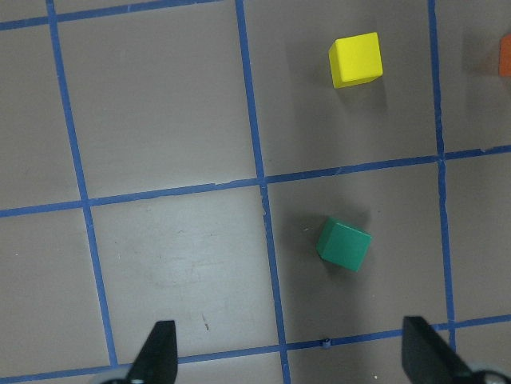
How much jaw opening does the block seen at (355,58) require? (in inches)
2.3 in
